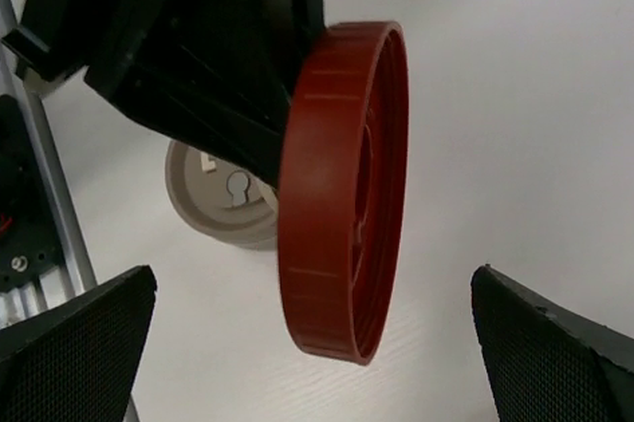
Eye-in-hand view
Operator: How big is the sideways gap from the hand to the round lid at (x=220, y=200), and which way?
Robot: Looks like 6.7 centimeters to the left.
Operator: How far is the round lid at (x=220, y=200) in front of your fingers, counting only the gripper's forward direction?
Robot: That'd be 15.7 centimeters.
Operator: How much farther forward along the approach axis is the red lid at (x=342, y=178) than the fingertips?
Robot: 0.9 centimeters from the fingertips.
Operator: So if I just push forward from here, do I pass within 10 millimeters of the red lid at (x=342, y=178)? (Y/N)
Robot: N.
